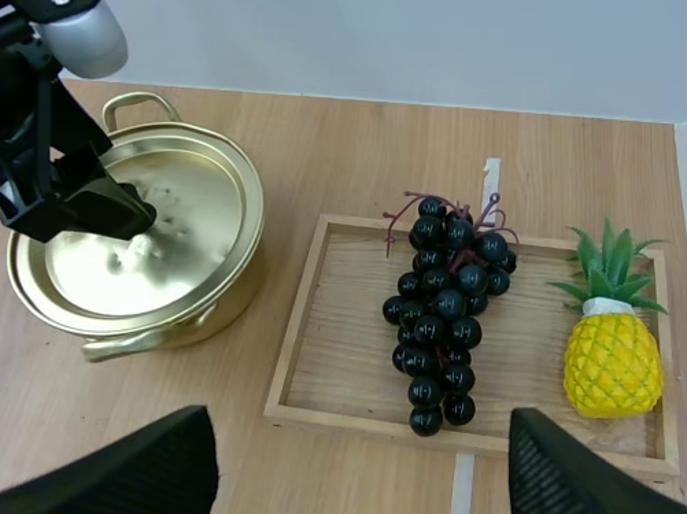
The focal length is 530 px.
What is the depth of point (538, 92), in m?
0.465
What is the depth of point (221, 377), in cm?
38.1
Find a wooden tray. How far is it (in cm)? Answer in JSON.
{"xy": [338, 384], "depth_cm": 36.6}
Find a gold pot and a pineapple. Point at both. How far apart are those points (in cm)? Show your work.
Gold pot: at (166, 288), depth ≈ 33.4 cm
Pineapple: at (615, 374), depth ≈ 30.5 cm
Gap across the image ≈ 27.6 cm
Depth gap = 33.4 − 30.5 = 2.9 cm
Distance = √(gap across the image² + depth gap²) = √(27.6² + 2.9²) = 27.8 cm
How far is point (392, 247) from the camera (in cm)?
41.5
